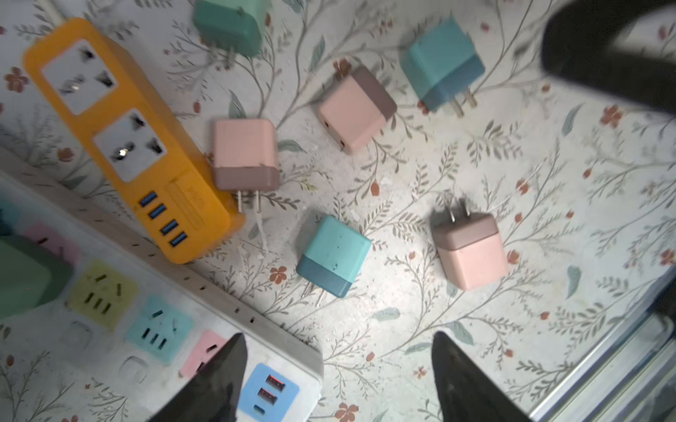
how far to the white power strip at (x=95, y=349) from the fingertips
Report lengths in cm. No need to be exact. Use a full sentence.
Right now, the white power strip at (x=95, y=349) is 18 centimeters from the gripper tips.
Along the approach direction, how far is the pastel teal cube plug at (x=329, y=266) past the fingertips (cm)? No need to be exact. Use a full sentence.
The approach-axis offset between the TCP and the pastel teal cube plug at (x=329, y=266) is 7 centimeters.
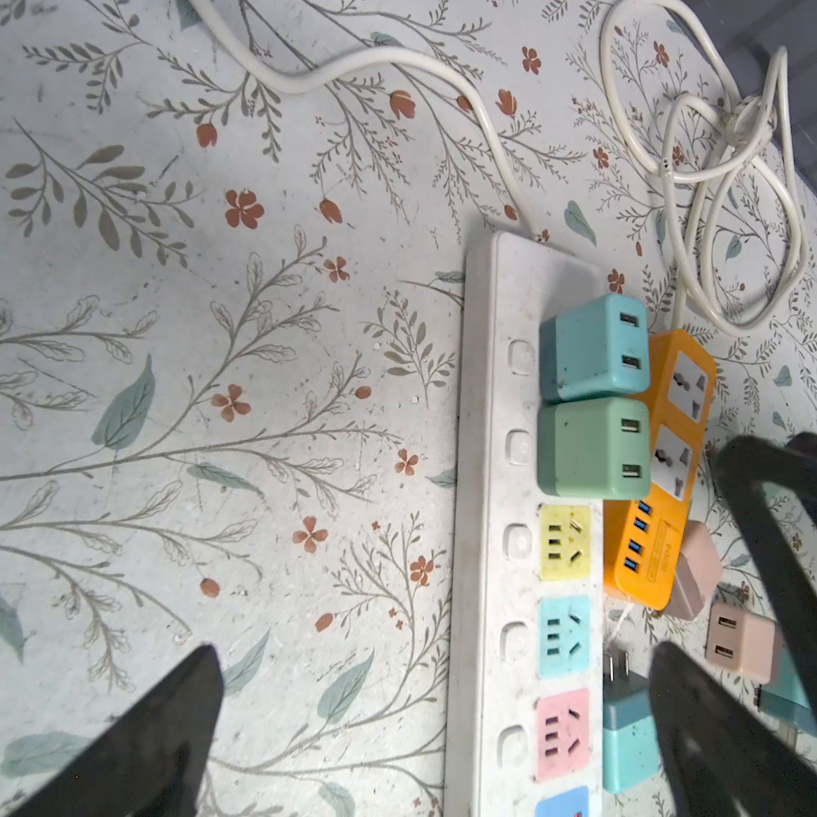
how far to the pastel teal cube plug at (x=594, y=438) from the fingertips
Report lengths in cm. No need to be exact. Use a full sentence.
Right now, the pastel teal cube plug at (x=594, y=438) is 13 centimeters from the gripper tips.
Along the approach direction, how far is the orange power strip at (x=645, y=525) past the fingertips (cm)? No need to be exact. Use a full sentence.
The approach-axis offset between the TCP and the orange power strip at (x=645, y=525) is 14 centimeters.
